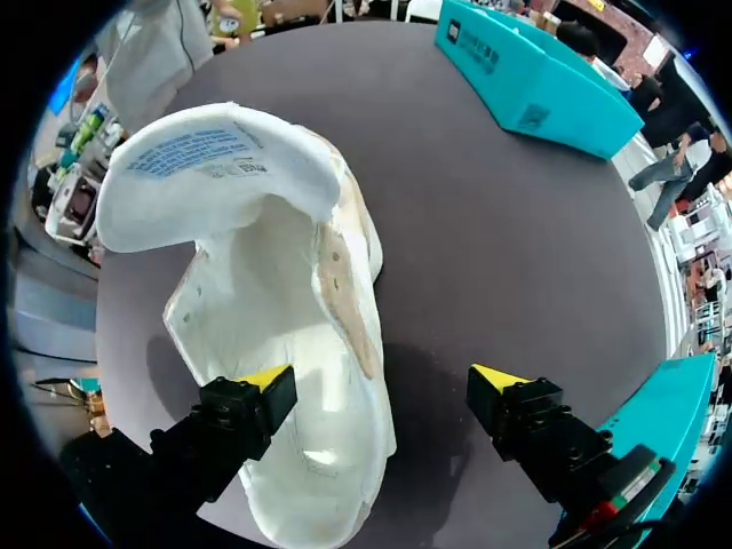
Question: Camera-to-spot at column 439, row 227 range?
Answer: 21.1 cm.

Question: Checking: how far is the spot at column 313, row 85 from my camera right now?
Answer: The depth is 26.5 cm.

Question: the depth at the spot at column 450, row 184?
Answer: That's 22.3 cm.

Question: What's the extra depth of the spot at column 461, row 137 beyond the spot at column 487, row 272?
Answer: Around 4.2 cm deeper.

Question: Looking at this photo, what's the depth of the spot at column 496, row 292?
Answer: Its depth is about 19.8 cm.

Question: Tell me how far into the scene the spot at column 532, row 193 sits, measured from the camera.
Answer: 23.0 cm or so.

